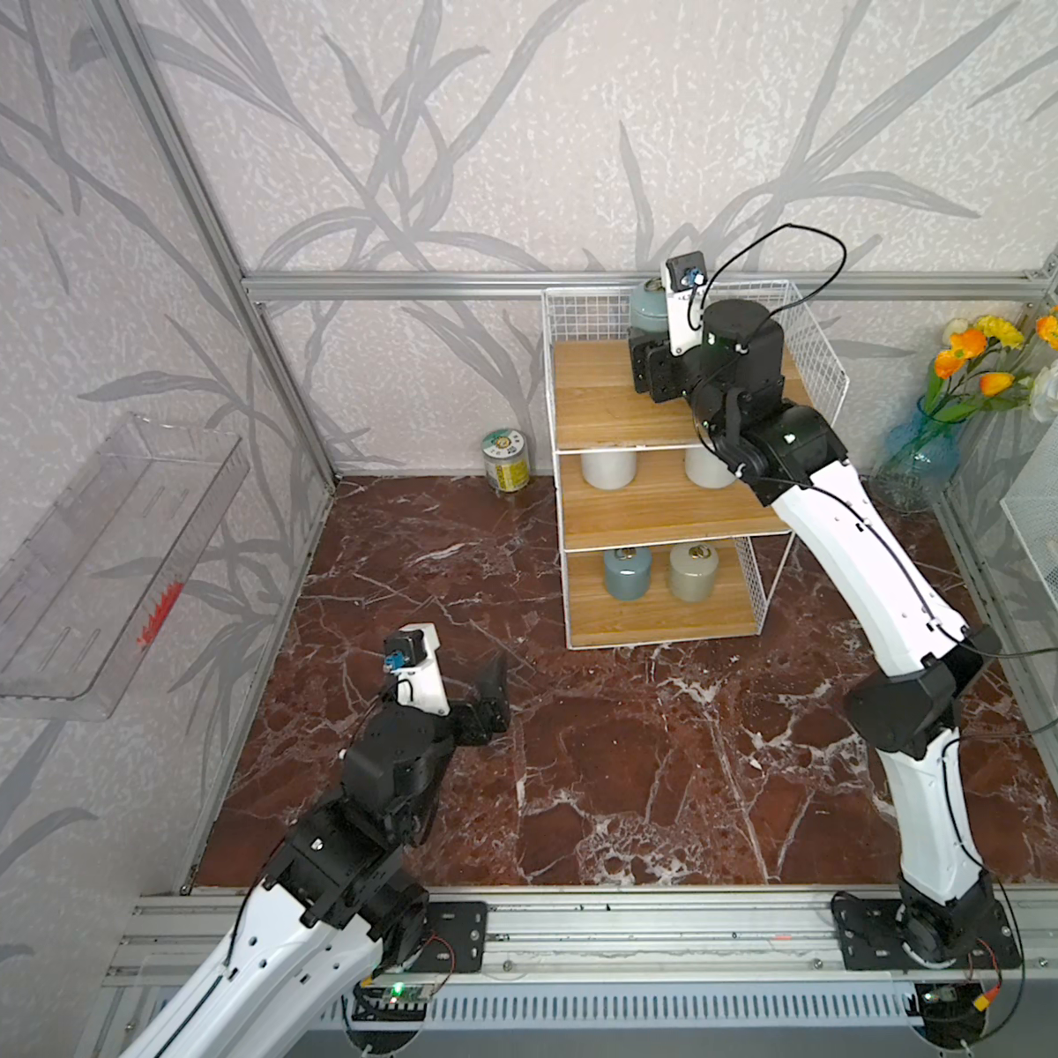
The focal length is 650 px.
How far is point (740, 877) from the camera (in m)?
0.795
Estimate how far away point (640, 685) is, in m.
0.959
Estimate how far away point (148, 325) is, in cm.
80.1
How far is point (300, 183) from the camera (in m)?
0.868
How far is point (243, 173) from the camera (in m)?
0.853
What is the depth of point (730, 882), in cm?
79.1
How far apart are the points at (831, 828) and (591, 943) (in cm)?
33.2
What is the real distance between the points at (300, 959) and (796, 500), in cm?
53.7
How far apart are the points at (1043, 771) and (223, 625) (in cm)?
117.3
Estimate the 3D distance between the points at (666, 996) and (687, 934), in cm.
6.9
